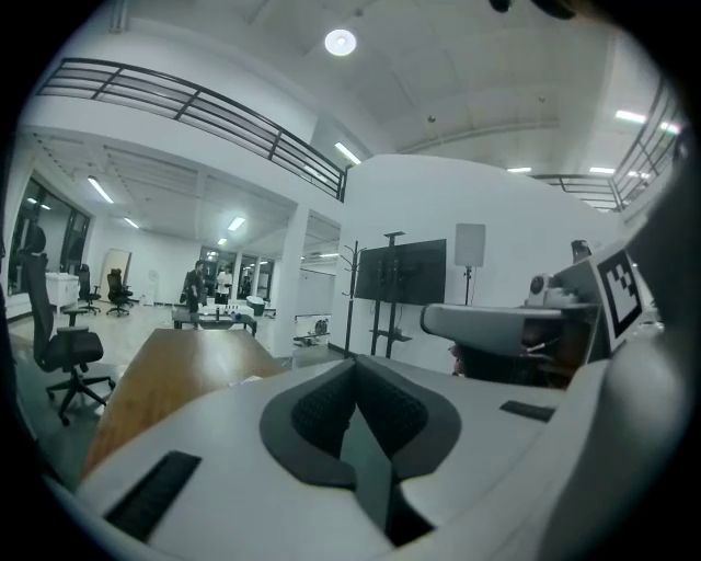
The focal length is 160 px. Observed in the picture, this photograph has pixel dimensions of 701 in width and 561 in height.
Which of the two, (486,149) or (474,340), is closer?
(474,340)

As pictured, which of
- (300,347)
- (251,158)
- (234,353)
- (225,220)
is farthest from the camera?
(225,220)

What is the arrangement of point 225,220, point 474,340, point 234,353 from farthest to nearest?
point 225,220, point 234,353, point 474,340

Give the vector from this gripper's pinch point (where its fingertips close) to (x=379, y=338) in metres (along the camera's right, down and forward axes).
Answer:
(0.356, 0.787, 2.100)

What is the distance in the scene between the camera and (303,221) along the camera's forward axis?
2.446 m

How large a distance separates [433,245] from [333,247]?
4.319 meters

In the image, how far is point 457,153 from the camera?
4.042 meters

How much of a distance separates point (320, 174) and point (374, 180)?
3.335ft

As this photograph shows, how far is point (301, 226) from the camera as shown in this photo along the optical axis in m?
2.425

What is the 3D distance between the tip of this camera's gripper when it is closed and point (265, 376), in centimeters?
59.4

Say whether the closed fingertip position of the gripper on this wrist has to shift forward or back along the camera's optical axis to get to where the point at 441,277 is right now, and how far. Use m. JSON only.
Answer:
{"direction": "forward", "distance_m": 1.416}

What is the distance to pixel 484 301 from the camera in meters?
1.530

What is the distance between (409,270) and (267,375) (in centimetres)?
152.9

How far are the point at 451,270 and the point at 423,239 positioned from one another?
559 mm

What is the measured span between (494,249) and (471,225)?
0.578m

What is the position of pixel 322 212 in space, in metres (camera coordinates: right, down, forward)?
(-0.530, -1.135, 2.702)

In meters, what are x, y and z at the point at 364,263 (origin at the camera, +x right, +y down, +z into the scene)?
(0.149, -0.199, 2.259)

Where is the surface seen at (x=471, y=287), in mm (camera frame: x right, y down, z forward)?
(1332, 110, 1633)

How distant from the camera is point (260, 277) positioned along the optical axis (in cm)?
640.6

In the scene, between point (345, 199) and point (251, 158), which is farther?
point (345, 199)

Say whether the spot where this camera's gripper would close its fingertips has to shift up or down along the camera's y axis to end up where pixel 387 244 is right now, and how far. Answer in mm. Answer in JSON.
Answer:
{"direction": "up", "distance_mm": 546}

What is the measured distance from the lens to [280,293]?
2.298m

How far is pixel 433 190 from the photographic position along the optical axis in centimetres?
205.3

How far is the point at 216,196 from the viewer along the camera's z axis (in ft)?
7.780

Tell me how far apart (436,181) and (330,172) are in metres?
2.027

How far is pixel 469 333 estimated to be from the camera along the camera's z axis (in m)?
0.088

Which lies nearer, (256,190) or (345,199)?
(256,190)
